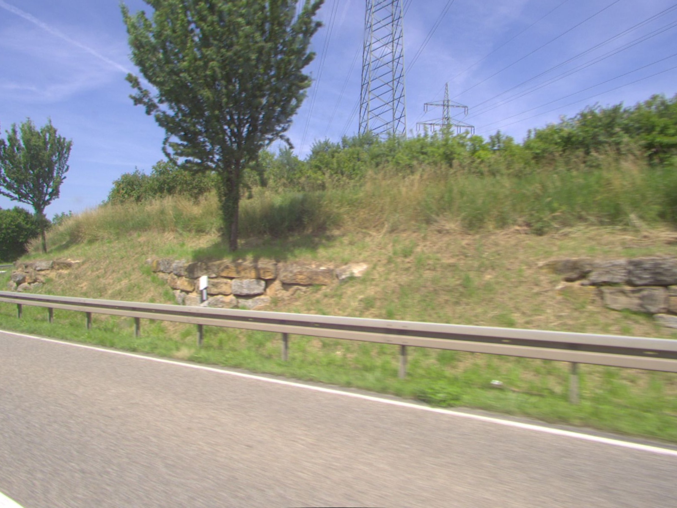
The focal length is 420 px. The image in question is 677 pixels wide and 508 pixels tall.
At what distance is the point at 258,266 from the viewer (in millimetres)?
10067

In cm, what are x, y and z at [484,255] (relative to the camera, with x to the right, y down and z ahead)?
(313, 4, 893)

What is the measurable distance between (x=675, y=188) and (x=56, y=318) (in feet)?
52.2

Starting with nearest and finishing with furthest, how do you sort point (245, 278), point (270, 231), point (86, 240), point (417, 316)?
point (417, 316) → point (245, 278) → point (270, 231) → point (86, 240)

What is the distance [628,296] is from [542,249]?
2184mm

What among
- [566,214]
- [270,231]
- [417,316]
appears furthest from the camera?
[270,231]

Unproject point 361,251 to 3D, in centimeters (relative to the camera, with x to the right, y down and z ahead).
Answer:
(58, -6, 1045)

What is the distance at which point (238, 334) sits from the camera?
890 centimetres

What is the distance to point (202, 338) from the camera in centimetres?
762

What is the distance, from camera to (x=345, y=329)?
589 centimetres

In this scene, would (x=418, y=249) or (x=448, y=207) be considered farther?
(x=448, y=207)

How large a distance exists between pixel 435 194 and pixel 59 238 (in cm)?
2035

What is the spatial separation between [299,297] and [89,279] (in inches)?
364

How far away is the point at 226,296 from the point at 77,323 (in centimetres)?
409

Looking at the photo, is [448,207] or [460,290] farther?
[448,207]

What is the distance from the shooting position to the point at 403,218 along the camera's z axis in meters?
11.1

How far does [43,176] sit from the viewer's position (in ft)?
57.7

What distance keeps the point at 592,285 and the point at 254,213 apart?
32.0 feet

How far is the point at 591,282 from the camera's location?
6847mm

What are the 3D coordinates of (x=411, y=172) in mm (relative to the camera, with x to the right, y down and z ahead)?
(2247, -2403, 12763)

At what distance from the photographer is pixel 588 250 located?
7527 millimetres

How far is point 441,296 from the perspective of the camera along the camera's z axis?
823 cm
